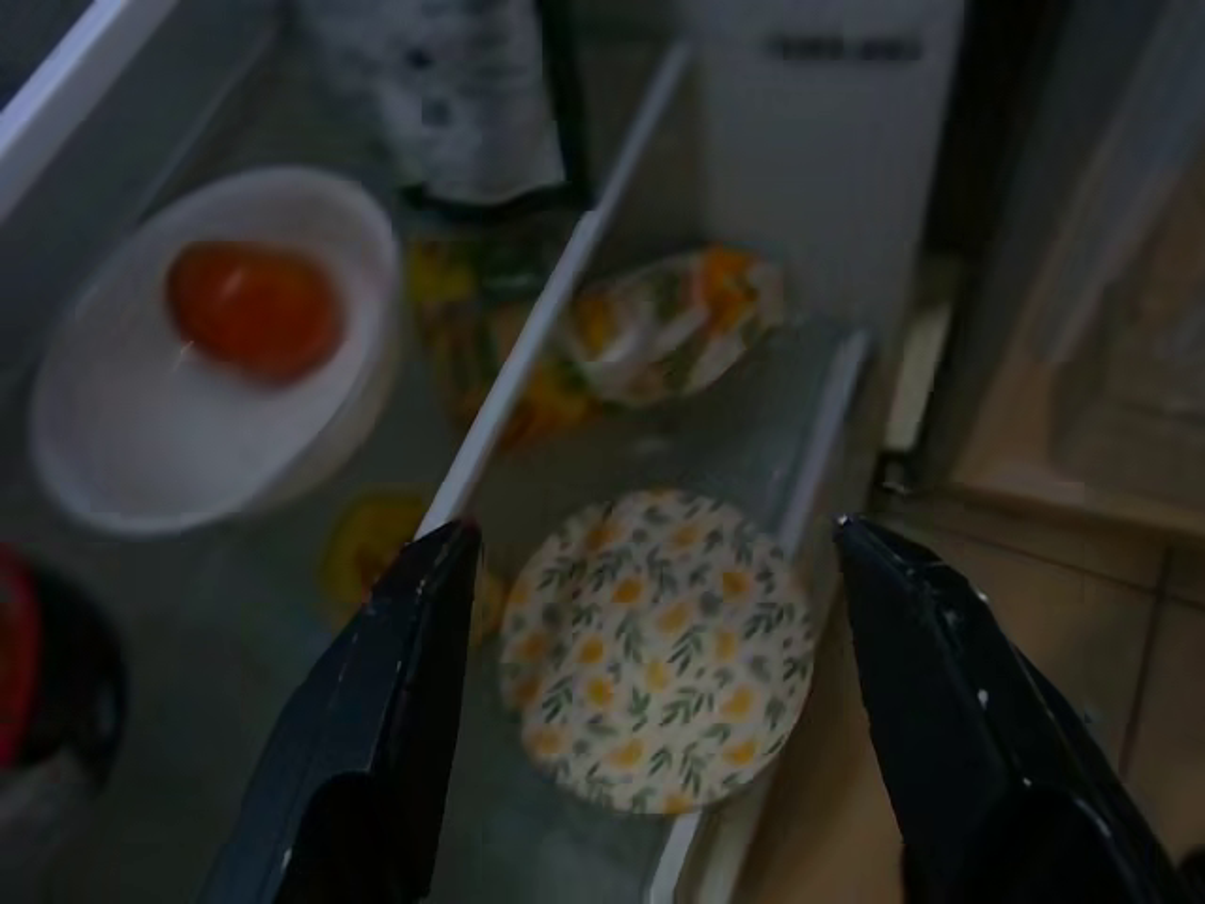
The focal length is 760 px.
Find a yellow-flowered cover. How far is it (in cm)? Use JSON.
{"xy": [659, 620], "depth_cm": 29.8}
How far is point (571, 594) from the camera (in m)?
0.310
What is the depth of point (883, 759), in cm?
9.4
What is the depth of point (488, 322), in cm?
28.3
